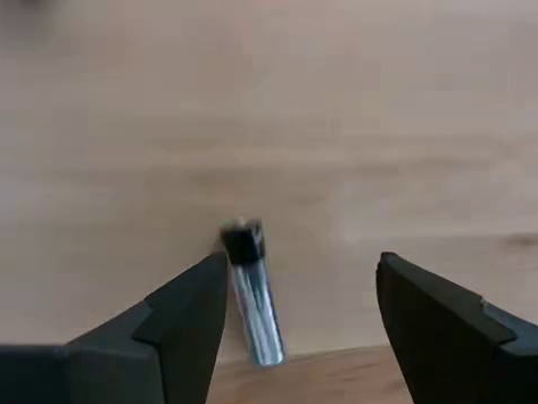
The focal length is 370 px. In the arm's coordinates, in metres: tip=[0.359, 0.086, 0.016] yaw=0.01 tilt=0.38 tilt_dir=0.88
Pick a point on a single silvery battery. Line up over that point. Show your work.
Single silvery battery: at (253, 298)
Where the gripper would land: (280, 254)
Gap right in the image ≈ -0.011 m
Gap up in the image ≈ -0.015 m
Image right, in the arm's axes = (cos(yaw), sin(yaw)) = (cos(0.01), sin(0.01)) = (1.000, 0.010)
Image up, in the arm's axes = (-sin(yaw), cos(yaw)) = (-0.010, 1.000)
Move = gap right · image right + gap up · image up = -0.011 · (1.000, 0.010) + (-0.015) · (-0.010, 1.000) = (-0.011, -0.015) m
Target = tip + move = (0.359, 0.086) + (-0.011, -0.015) = (0.348, 0.071) m
Length of the move = √((-0.011)² + (-0.015)²) = 0.019 m
Lined up before moving (within 0.02 m)? 0.019 < 0.02, so yes
